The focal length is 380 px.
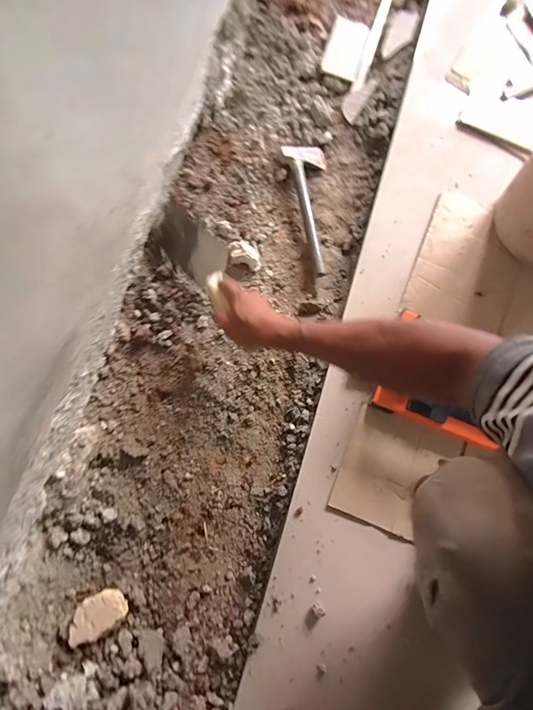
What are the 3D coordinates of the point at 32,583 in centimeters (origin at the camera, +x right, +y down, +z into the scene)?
(-33.1, 32.3, 53.1)

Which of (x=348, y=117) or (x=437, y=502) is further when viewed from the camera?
(x=348, y=117)

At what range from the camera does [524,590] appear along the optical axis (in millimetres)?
219

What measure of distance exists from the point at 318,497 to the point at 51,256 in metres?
0.47

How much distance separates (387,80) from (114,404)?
814 millimetres

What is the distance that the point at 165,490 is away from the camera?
0.59 meters

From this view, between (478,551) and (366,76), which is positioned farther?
(366,76)

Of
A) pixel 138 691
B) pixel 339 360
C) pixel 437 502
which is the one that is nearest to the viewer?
pixel 437 502

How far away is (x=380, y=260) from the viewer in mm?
656

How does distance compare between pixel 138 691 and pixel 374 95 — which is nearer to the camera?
pixel 138 691

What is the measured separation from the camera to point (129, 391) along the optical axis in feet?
2.02

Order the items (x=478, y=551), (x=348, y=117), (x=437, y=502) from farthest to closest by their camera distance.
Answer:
(x=348, y=117), (x=437, y=502), (x=478, y=551)

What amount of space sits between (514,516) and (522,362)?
0.373 feet

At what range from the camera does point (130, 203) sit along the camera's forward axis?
0.52 m

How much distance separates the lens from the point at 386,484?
0.59 meters

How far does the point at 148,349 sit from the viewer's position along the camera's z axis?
62.8 centimetres

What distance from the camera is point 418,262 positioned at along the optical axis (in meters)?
0.66

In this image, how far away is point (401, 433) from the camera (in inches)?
23.63

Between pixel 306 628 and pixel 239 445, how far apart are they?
27.3cm

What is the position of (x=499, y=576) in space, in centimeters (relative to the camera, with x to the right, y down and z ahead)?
(13.9, 13.2, 22.4)

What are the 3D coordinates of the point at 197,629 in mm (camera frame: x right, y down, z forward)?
(-101, 399, 546)

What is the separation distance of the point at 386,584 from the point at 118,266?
0.60 metres

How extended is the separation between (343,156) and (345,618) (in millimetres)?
798
